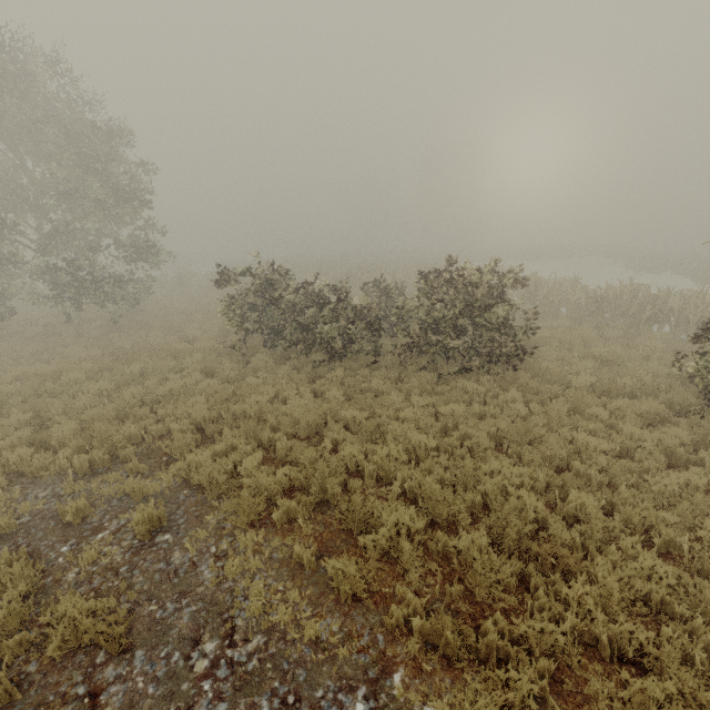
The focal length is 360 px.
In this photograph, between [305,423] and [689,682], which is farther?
[305,423]

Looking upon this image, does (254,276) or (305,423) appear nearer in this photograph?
(305,423)

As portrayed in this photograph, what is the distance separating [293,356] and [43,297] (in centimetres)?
1401

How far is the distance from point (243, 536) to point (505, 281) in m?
9.32

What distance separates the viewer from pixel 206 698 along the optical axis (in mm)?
3674

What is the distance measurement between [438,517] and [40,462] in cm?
803

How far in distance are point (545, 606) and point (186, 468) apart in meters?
6.37

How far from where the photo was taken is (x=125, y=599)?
185 inches

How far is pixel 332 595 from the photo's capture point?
4.60m

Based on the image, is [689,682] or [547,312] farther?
[547,312]

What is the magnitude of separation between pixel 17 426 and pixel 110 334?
30.1ft

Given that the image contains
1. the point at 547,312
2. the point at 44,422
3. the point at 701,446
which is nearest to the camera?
the point at 701,446

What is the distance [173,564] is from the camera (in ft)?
17.1

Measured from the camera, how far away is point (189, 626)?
4359mm

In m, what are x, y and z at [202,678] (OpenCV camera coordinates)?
(-1.65, 3.50, 3.84)

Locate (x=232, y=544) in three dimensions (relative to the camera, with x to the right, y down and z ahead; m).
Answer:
(-1.89, 2.92, 5.48)

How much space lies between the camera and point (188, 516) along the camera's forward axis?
608 cm

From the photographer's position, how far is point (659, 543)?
5.07m

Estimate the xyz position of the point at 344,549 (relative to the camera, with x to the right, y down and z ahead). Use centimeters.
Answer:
(-15, 286, 521)

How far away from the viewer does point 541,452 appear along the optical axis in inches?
263

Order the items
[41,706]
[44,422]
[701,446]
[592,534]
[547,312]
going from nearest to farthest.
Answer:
[41,706] < [592,534] < [701,446] < [44,422] < [547,312]

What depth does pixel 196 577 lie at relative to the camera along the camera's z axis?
16.4ft
